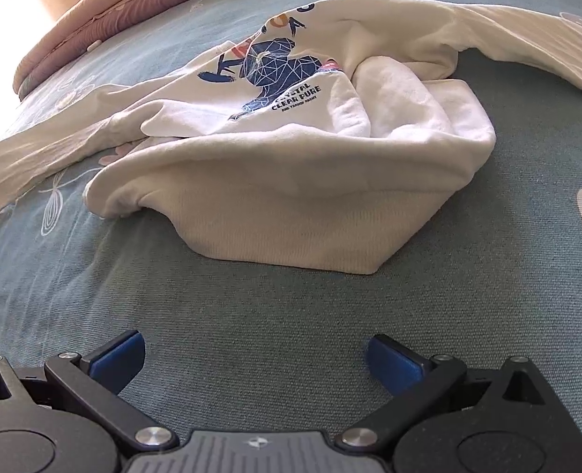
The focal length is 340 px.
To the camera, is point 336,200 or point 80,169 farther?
point 80,169

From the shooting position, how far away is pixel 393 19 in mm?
236

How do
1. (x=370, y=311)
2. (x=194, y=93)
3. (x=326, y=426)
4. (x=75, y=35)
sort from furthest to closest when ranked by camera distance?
(x=75, y=35), (x=194, y=93), (x=370, y=311), (x=326, y=426)

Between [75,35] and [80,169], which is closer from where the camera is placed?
[80,169]

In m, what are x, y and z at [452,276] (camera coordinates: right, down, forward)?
(0.080, 0.019, 0.159)

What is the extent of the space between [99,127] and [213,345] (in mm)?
313

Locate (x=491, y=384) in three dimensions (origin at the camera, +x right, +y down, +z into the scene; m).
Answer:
(0.050, 0.035, 0.070)

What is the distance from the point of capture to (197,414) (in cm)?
15.6

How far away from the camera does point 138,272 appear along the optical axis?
226 mm

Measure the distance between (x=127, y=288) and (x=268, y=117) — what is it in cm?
15.2

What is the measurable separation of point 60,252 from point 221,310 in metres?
0.196

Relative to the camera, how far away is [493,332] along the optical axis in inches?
5.39

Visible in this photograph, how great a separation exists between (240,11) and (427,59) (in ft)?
1.391

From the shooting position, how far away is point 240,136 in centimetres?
16.6

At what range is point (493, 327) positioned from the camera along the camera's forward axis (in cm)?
13.8

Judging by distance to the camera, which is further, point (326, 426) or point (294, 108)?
point (294, 108)

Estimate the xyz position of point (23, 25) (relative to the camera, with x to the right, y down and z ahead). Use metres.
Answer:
(-1.633, -1.389, 1.414)

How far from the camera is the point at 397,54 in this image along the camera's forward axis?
249 millimetres

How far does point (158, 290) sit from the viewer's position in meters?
0.211

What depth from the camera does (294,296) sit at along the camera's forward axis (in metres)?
0.181

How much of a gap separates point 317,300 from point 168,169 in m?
0.120

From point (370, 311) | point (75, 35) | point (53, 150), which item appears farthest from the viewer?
point (75, 35)

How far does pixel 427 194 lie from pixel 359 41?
16.7 cm
